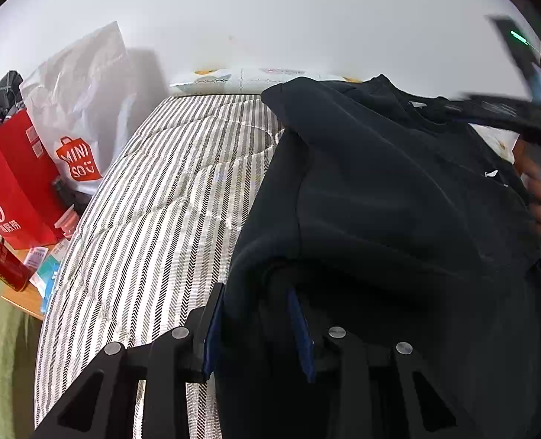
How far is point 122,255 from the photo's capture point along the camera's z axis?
0.132 metres

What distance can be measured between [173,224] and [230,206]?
0.146 ft

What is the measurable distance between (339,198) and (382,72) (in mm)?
334

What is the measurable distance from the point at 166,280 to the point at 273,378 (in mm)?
84

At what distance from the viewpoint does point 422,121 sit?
0.270 m

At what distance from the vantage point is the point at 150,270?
0.416 feet

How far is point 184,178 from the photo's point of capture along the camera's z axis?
18.5 centimetres

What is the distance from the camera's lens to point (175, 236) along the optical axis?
0.479 feet

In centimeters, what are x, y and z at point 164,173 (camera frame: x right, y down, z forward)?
(-9.4, -4.2, 18.7)

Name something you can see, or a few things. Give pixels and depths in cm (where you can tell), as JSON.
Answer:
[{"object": "white printed pack", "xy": [245, 80], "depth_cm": 29.3}, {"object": "black sweatshirt", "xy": [392, 197]}, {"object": "red paper bag", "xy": [13, 181]}, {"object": "white shopping bag", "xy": [83, 104], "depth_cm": 21.4}, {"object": "red can", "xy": [6, 267]}, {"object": "striped bed", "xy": [171, 204], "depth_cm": 16.5}]

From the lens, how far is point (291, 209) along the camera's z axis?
14.9cm

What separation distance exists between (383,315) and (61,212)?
499 millimetres

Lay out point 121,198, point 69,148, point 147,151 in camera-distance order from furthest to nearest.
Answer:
point 69,148 > point 147,151 > point 121,198

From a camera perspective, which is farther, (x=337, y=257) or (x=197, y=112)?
(x=197, y=112)

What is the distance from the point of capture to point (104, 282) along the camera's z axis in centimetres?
11.7

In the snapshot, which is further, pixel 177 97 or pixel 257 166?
pixel 177 97

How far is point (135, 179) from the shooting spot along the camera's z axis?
18.0cm

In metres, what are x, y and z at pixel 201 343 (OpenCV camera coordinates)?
(-0.025, 0.045, 0.071)
